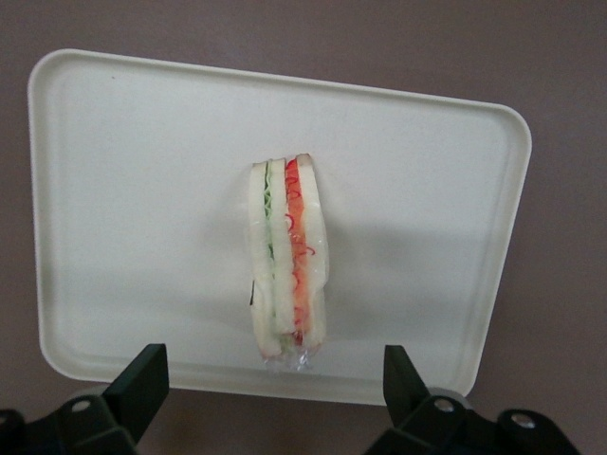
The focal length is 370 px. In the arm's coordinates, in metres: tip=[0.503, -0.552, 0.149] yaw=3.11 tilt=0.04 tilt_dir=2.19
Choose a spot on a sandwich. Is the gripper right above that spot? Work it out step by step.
Sandwich: at (286, 254)
Spot straight below the gripper: (283, 291)
Gap right in the image ~ 0.003 m
Gap up in the image ~ 0.023 m
Image right, in the arm's axes = (cos(yaw), sin(yaw)) = (cos(3.11), sin(3.11)) = (-1.000, 0.032)
Image up, in the arm's axes = (-sin(yaw), cos(yaw)) = (-0.032, -1.000)
Move = gap right * image right + gap up * image up = 0.003 * (-1.000, 0.032) + 0.023 * (-0.032, -1.000) = (-0.004, -0.023) m
Target = tip + move = (0.503, -0.552) + (-0.004, -0.023) = (0.499, -0.575) m
Distance to move = sqrt((-0.004)**2 + (-0.023)**2) = 0.023 m
Lined up (within 0.02 m)? 0.023 >= 0.02, so no
